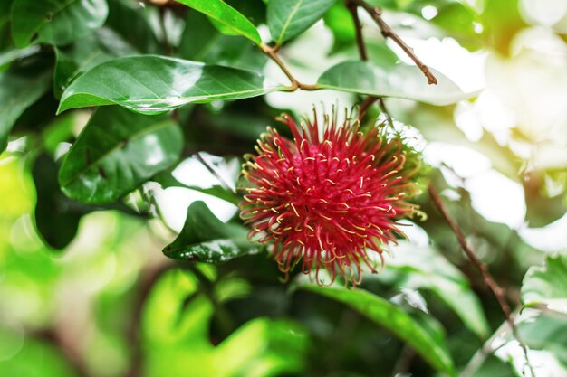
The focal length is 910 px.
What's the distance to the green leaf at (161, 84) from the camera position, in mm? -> ~282 mm.
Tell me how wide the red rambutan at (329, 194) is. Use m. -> ~0.059 m.
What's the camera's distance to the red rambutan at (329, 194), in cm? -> ~30.9 cm.
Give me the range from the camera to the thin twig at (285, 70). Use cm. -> ~29.9 cm.
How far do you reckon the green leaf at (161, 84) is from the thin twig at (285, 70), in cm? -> ~4.3 cm.
